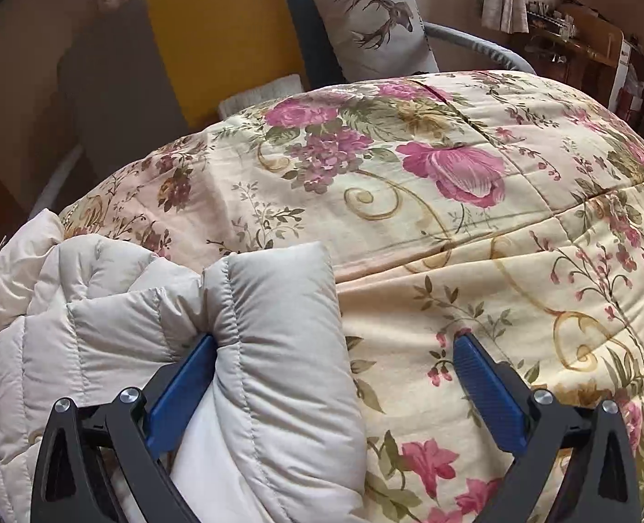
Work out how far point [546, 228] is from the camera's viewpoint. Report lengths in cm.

Around 11.6 centimetres.

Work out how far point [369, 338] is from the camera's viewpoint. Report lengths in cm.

Around 10.6 centimetres.

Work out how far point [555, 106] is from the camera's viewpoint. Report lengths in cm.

Around 17.9 centimetres.

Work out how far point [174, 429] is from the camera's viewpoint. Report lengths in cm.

Around 7.1 centimetres.

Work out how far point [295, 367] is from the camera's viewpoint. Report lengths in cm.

Around 8.6 centimetres.

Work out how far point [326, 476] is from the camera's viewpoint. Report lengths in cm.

Around 6.7 centimetres.

